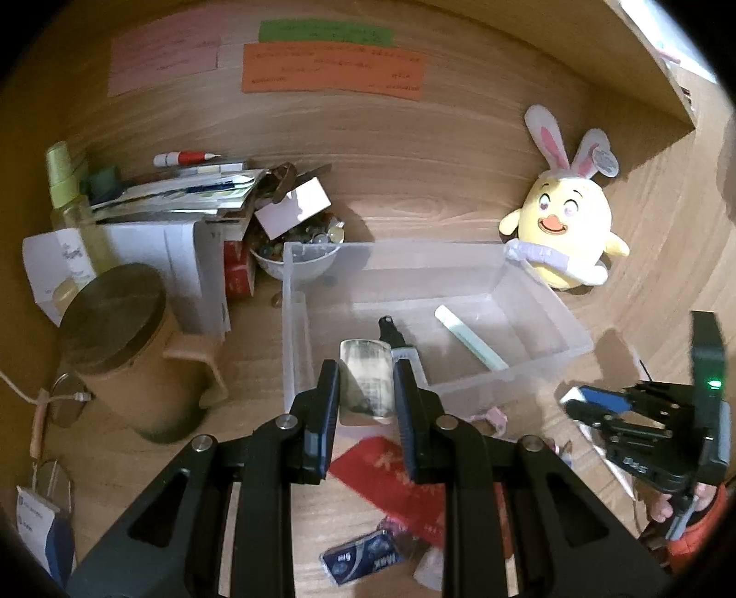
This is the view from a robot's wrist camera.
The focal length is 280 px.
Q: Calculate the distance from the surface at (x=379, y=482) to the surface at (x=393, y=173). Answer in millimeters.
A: 337 mm
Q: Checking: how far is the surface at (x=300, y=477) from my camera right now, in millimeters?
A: 63 mm
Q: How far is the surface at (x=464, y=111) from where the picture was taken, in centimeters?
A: 29.7 cm
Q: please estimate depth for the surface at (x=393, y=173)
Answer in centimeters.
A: 34.0 cm
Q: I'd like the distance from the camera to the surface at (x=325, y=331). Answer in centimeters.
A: 27.7 cm
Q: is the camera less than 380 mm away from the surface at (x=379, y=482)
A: yes
